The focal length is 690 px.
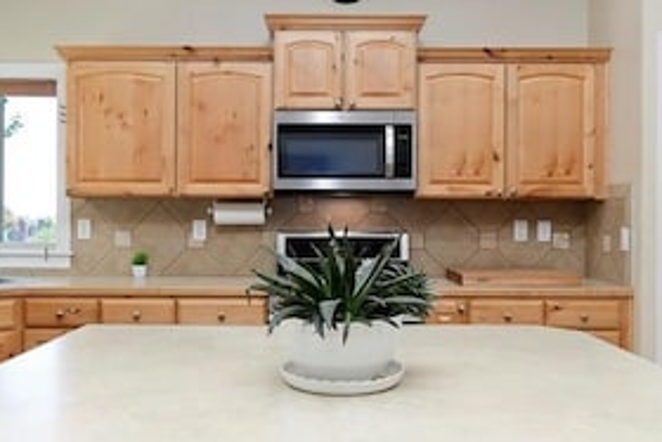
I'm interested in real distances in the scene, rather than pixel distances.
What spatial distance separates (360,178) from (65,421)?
105 inches

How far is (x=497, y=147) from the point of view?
12.2 ft

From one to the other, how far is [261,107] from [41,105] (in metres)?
1.41

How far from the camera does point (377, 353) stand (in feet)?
4.34

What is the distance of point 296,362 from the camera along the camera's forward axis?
1.37 metres

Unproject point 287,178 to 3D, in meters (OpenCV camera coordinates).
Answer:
(-0.23, -0.23, 3.69)

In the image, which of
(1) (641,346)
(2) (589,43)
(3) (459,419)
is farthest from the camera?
(2) (589,43)

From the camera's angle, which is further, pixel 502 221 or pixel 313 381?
pixel 502 221

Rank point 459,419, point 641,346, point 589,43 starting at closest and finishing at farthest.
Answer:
point 459,419
point 641,346
point 589,43

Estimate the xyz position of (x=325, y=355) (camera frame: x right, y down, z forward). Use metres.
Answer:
(-0.01, 0.25, 1.31)

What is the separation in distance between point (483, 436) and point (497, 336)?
0.88 m

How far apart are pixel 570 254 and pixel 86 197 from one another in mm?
2805

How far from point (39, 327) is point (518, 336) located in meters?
2.57

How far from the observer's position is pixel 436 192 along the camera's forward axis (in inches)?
147

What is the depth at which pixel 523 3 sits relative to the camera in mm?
4088

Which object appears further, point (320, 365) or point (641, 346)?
point (641, 346)

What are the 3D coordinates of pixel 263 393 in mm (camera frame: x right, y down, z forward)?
(-127, 326, 1316)

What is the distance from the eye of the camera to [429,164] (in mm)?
3725

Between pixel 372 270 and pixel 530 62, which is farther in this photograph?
pixel 530 62

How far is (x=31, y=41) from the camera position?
4.08 m

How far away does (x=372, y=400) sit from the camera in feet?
4.17

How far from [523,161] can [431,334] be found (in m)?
2.06

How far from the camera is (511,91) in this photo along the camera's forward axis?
373 centimetres
